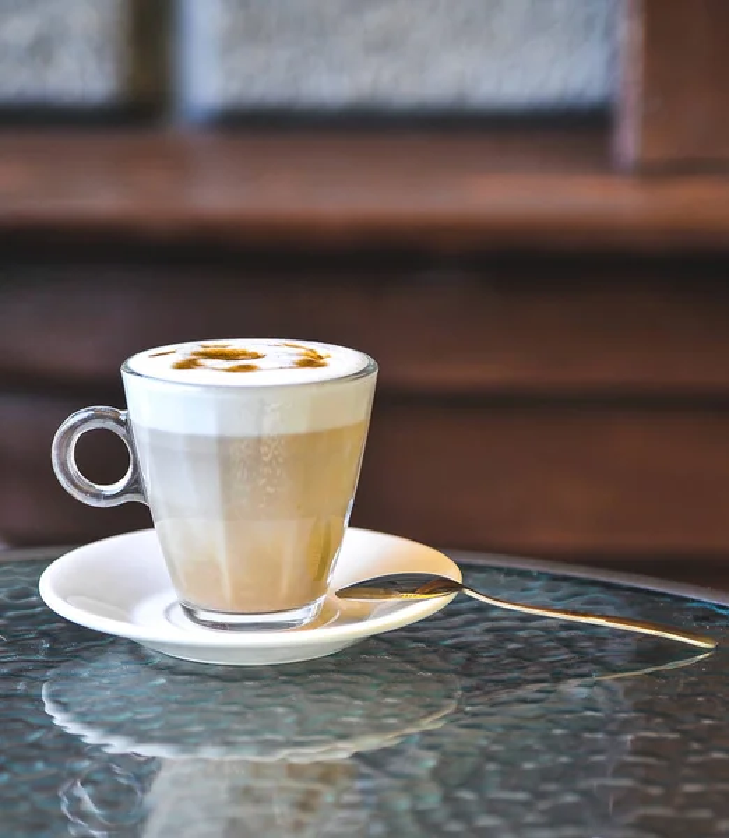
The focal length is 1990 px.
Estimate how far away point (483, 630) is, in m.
0.693
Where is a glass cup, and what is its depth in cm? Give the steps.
Pixel: (236, 471)
Opposite edges: (192, 345), (295, 625)
Apparent size = sqrt((295 - 192)^2 + (625 - 345)^2) = 298 px
Physical size ≈ 10.0 cm
Depth = focal length * physical size / apparent size = 1990 * 10.0 / 298 = 66.8 cm
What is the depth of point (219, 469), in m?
0.657
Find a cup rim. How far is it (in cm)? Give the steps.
Pixel: (274, 386)
Opposite edges: (123, 372), (377, 369)
Apparent size = sqrt((377 - 123)^2 + (372 - 369)^2) = 254 px
Physical size ≈ 8.7 cm
Depth = focal length * physical size / apparent size = 1990 * 8.7 / 254 = 68.2 cm
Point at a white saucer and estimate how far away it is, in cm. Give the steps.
Pixel: (157, 619)
Opposite edges: (43, 598), (450, 598)
Apparent size = 450 - 43 = 407 px
Physical size ≈ 14.0 cm
Depth = focal length * physical size / apparent size = 1990 * 14.0 / 407 = 68.5 cm
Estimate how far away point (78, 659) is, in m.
0.662
